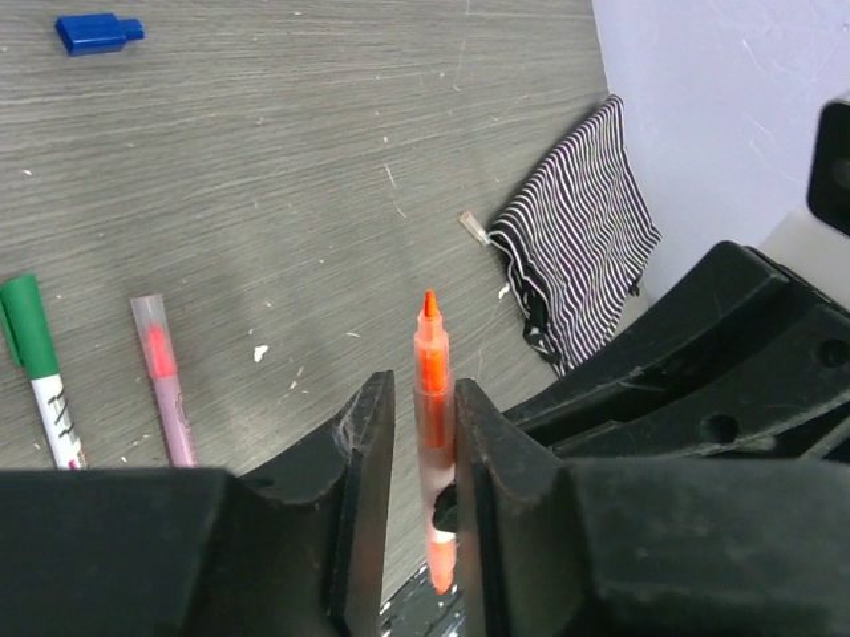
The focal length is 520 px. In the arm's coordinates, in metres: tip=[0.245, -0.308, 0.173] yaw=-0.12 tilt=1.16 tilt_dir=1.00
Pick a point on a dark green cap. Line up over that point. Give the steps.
Dark green cap: pixel (21, 311)
Spot straight below the gripper: (192, 370)
Offset right in the picture ≈ -0.072 m
Offset up in the picture ≈ 0.024 m
Picture right, in the arm's axes = (cos(yaw), sin(yaw)) = (cos(-0.12), sin(-0.12)) = (0.993, -0.120)
Picture up, in the arm's axes = (-sin(yaw), cos(yaw)) = (0.120, 0.993)
Move = offset right * picture right + offset up * picture up = -0.072 * (0.993, -0.120) + 0.024 * (0.120, 0.993) = (-0.069, 0.032) m
Target = tip + move = (0.245, -0.308) + (-0.069, 0.032) = (0.176, -0.276) m
Length of the move = sqrt((-0.069)^2 + 0.032^2) = 0.076 m
Lined up before the move (within 0.02 m)? 0.076 >= 0.02, so no
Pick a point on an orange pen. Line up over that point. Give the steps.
Orange pen: pixel (434, 388)
Spot straight below the gripper: (192, 370)
Offset right in the picture ≈ -0.014 m (measured in the arm's xy plane; from this camera angle, the point appears right of the landing spot)
Offset up in the picture ≈ -0.002 m
Picture right, in the arm's axes = (cos(yaw), sin(yaw)) = (cos(-0.12), sin(-0.12)) = (0.993, -0.120)
Picture up, in the arm's axes = (-sin(yaw), cos(yaw)) = (0.120, 0.993)
Move = offset right * picture right + offset up * picture up = -0.014 * (0.993, -0.120) + (-0.002) * (0.120, 0.993) = (-0.014, 0.000) m
Target = tip + move = (0.245, -0.308) + (-0.014, 0.000) = (0.231, -0.308) m
Length of the move = sqrt((-0.014)^2 + 0.000^2) = 0.014 m
Lined up before the move (within 0.02 m)? 0.014 < 0.02, so yes
